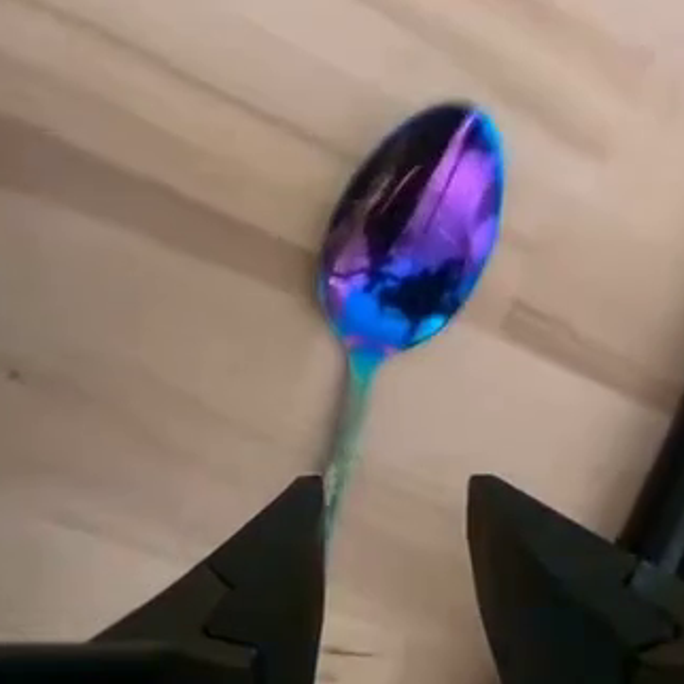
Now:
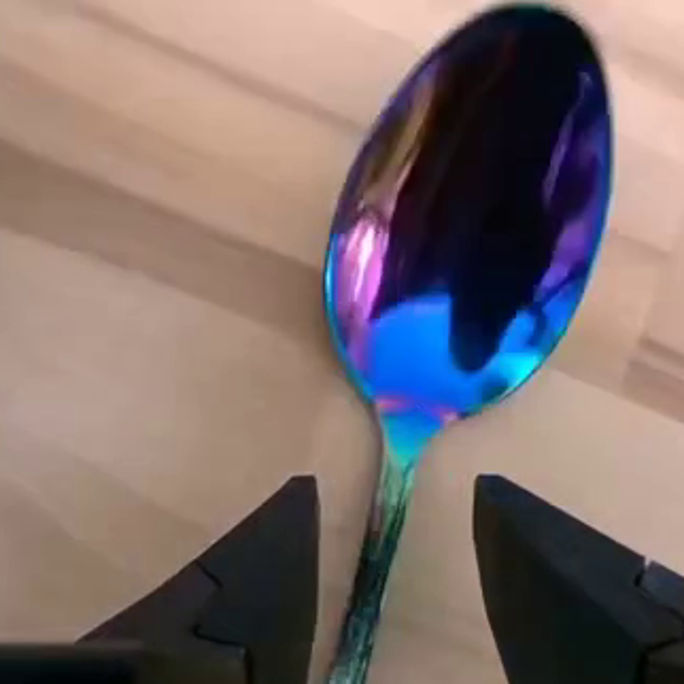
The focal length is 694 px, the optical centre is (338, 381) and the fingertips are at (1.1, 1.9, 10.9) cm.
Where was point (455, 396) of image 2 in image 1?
[396, 340]
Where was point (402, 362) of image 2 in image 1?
[366, 320]
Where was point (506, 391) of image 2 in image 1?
[429, 338]
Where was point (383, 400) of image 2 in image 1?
[350, 342]
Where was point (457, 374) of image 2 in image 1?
[400, 328]
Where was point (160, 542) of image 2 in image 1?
[213, 433]
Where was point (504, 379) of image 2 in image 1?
[428, 331]
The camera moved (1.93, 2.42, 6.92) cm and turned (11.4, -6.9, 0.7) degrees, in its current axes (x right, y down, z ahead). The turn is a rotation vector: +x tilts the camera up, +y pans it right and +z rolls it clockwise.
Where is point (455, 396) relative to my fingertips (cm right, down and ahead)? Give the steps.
Same point in image 1: (396, 340)
Lens distortion: small
Without the rotation = (396, 340) rotated by (-11.4, 6.9, -0.7) degrees = (483, 478)
Parallax in y = 478 - 396 = 82 px
Pixels from centre = 478 - 381 = 97 px
Depth = (focal length * move down - pixels from centre * move ahead) / parallax = (694 * 2.42 - 97 * 6.92) / 82 = (1679.48 - 671.24) / 82 = 1008.24 / 82 = 12.3 cm
Right of the camera = (x - centre x) * depth / focal length = (455 - 338) * 12.3 / 694 = 2.1 cm
Down from the camera = (y - centre y) * depth / focal length = (396 - 381) * 12.3 / 694 = 0.3 cm
From the fingertips = (right, down, depth) - fingertips = (2.1, 0.3, 12.3) - (1.1, 1.9, 10.9) = (1.0, -1.6, 1.4) cm
If I closed now, would that point be between the fingertips? no
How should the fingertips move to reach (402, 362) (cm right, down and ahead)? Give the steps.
Same point in image 1: (366, 320)
Lens distortion: small
Without the rotation = (366, 320) rotated by (-11.4, 6.9, -0.7) degrees = (451, 458)
Parallax in y = 458 - 362 = 96 px
Pixels from centre = 458 - 381 = 77 px
Depth = (focal length * move down - pixels from centre * move ahead) / parallax = (694 * 2.42 - 77 * 6.92) / 96 = (1679.48 - 532.84) / 96 = 1146.64 / 96 = 11.9 cm
Right of the camera = (x - centre x) * depth / focal length = (402 - 338) * 11.9 / 694 = 1.1 cm
Down from the camera = (y - centre y) * depth / focal length = (362 - 381) * 11.9 / 694 = -0.3 cm
From the fingertips = (right, down, depth) - fingertips = (1.1, -0.3, 11.9) - (1.1, 1.9, 10.9) = (0.0, -2.2, 1.0) cm
If I closed now, would that point be between the fingertips? no
